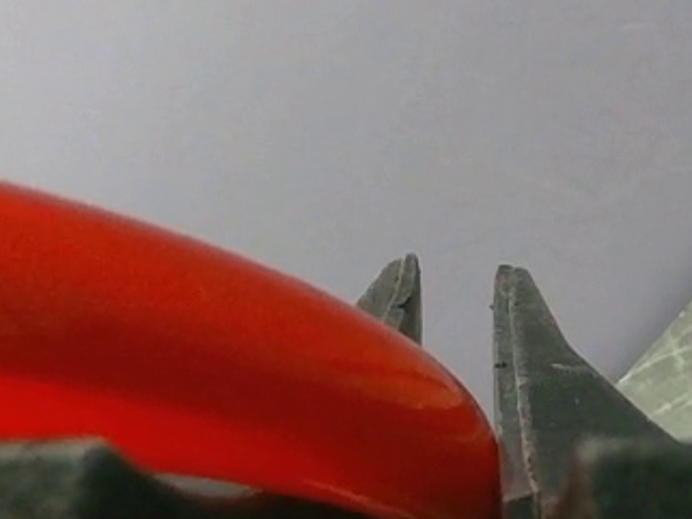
Please compute the straight-line distance between the spot at (x=533, y=37) and the spot at (x=61, y=136). (in metres) Tell me briefly. Just about 0.334 m.
How far is the spot at (x=190, y=95) from where the picture was taken in metres? Tell me briefly. 0.661 m from the camera.
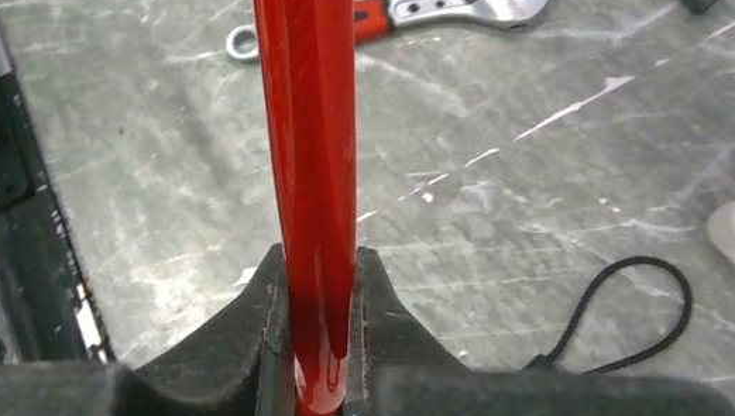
Please compute the straight-line distance between the spot at (x=246, y=378) and the spot at (x=721, y=377). (in metres) Tell me briefly. Just about 0.417 m.
How far is the spot at (x=721, y=377) from where the picture was taken in metres? Tell me briefly. 0.400 m from the camera.
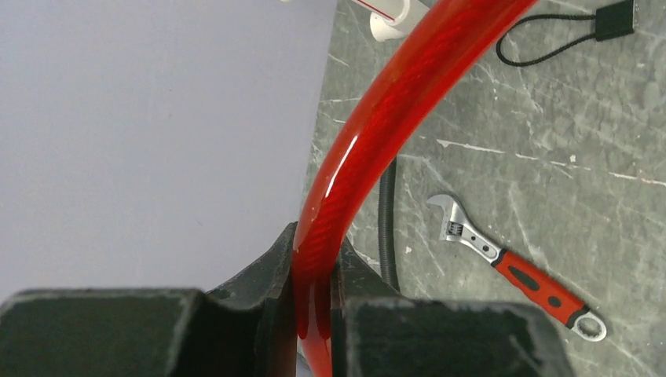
Please compute the straight-line distance between the spot at (x=210, y=114) and the spot at (x=175, y=322). (in metres) Tell me briefly. Just about 0.567 m.
How far is the spot at (x=541, y=33) from where the picture was taken in metres? Tell me briefly. 0.417 m from the camera.
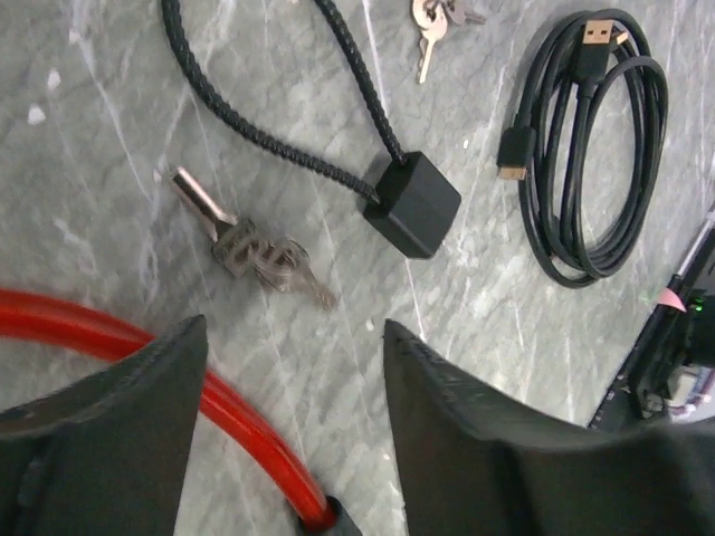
Please compute the straight-line distance between the spot at (x=358, y=283) and the spot at (x=389, y=300). (in metres) Tell me briefly. Just about 0.021 m.
How far is the spot at (x=696, y=372) from where the picture was taken in metres? Tell me briefly. 0.484 m from the camera.
